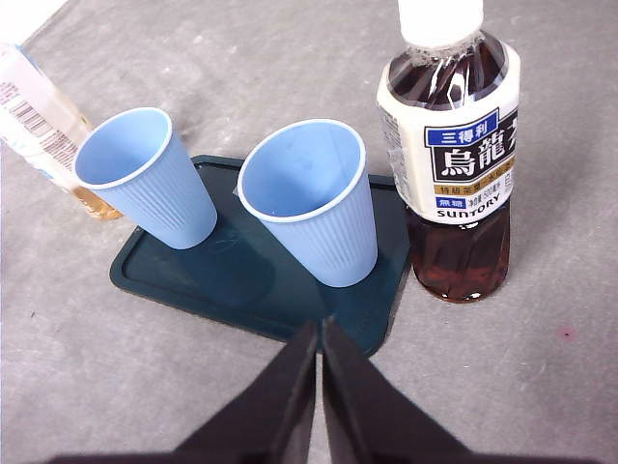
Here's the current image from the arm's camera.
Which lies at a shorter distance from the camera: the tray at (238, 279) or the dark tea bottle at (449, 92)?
the dark tea bottle
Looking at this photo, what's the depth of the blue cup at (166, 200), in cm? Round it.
roughly 34 cm
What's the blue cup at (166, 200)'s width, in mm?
roughly 69 mm
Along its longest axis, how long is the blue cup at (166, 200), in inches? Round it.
roughly 5 in
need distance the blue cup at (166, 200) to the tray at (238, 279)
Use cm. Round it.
roughly 9 cm
